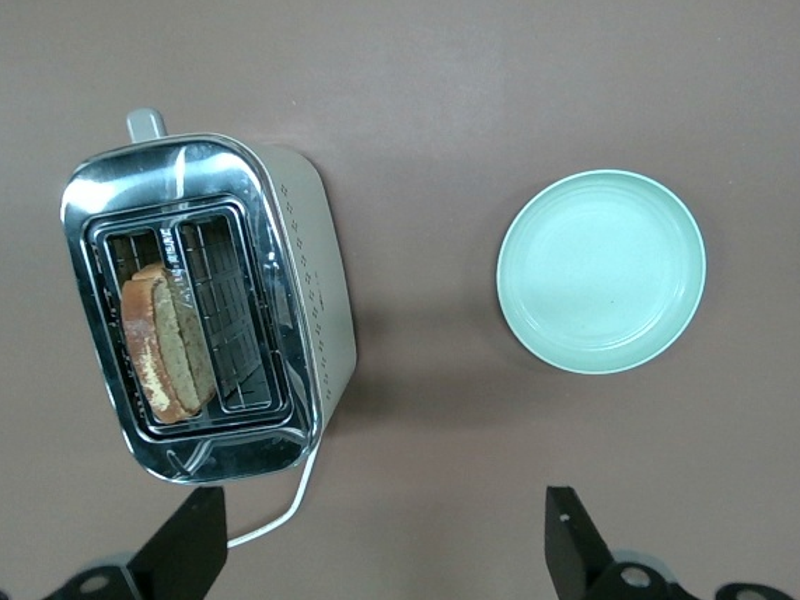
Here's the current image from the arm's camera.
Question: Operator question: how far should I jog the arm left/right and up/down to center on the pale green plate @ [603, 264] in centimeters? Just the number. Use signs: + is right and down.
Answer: [18.8, -5.7]

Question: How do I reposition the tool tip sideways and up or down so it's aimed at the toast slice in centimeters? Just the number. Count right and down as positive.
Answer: [-15.8, -2.7]

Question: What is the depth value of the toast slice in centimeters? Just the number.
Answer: 34.7

